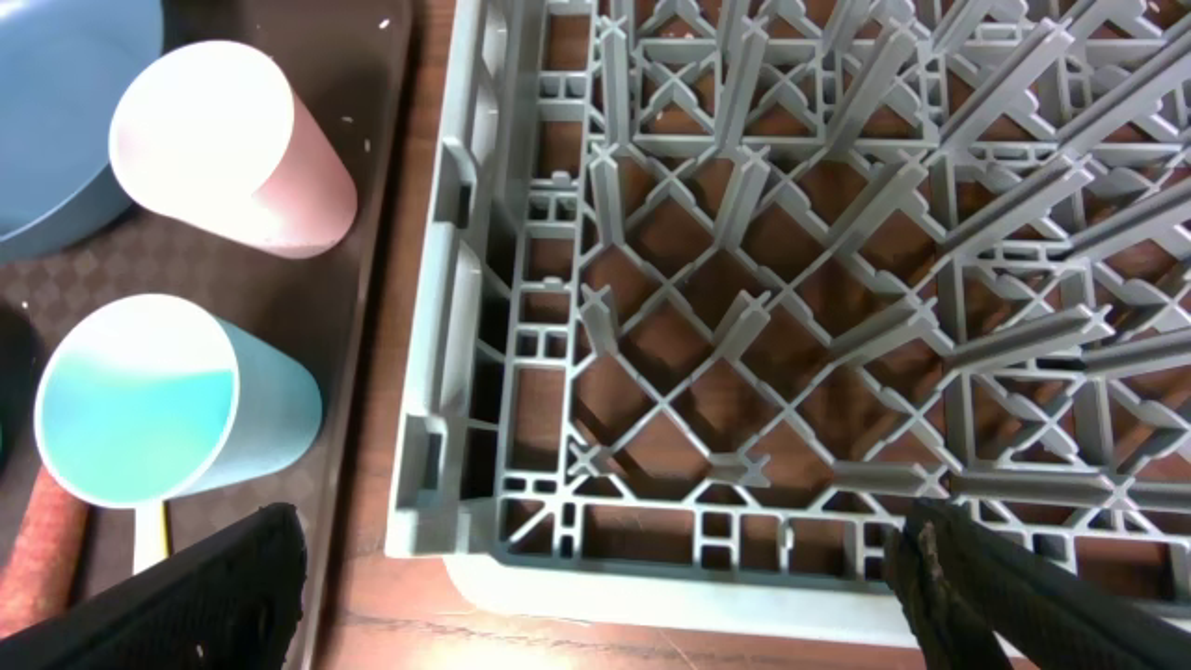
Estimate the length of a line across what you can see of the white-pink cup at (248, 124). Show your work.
Physical size ≈ 7.4 cm
Edge pixels: (209, 231), (273, 60)
Apparent size = √((273 - 209)² + (231 - 60)²) = 183 px
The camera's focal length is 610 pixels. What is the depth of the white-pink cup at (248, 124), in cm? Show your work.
Distance = focal length · physical size / apparent size = 610 · 7.4 / 183 = 24.7 cm
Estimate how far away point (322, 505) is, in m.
0.284
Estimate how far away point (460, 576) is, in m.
0.247
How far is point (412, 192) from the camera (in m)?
0.320
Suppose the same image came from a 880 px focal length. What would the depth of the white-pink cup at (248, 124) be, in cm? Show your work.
Distance = focal length · physical size / apparent size = 880 · 7.4 / 183 = 35.6 cm
